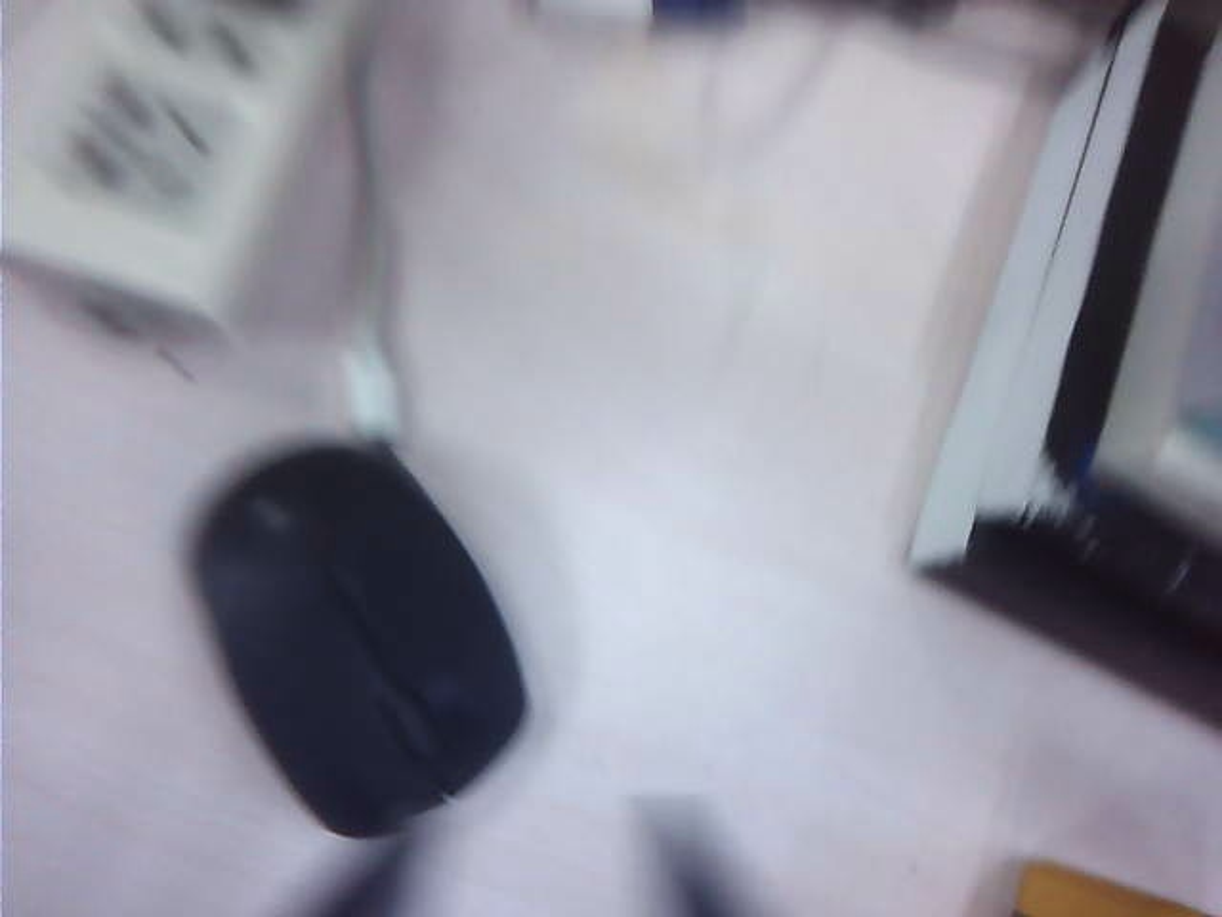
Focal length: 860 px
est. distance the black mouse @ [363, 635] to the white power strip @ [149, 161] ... 12.2 cm
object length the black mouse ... 8.9 cm
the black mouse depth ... 20.0 cm
